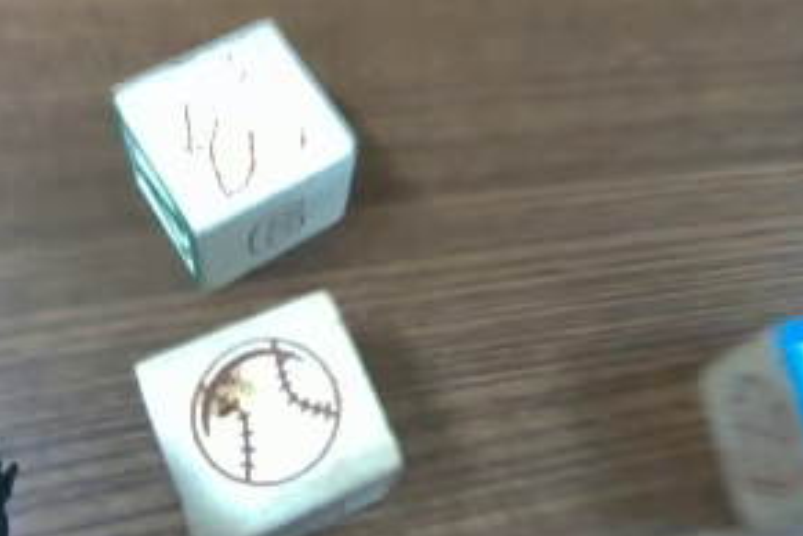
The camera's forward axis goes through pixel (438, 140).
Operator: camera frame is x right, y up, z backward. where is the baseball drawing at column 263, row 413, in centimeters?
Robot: (-2.5, -4.0, -13.0)
